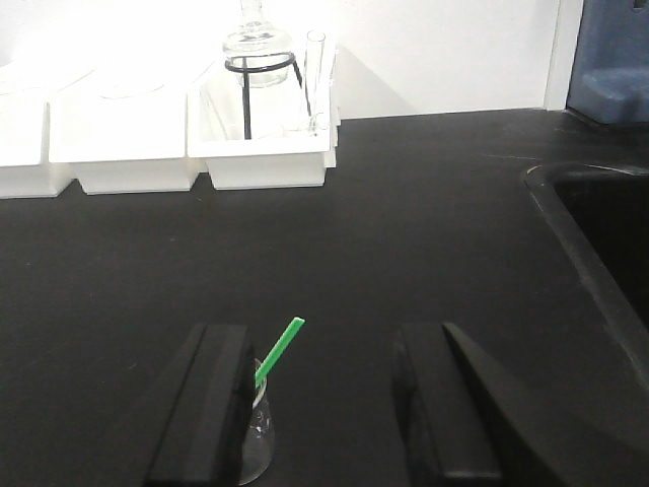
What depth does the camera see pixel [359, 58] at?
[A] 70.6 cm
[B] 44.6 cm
A
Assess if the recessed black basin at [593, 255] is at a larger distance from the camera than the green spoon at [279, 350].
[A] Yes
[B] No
A
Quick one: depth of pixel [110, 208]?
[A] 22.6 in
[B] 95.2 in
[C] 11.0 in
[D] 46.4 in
A
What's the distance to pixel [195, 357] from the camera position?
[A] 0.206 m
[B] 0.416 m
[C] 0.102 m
C
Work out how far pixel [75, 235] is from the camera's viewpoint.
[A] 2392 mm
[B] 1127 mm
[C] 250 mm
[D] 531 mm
D
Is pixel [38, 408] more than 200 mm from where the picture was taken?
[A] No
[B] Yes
B
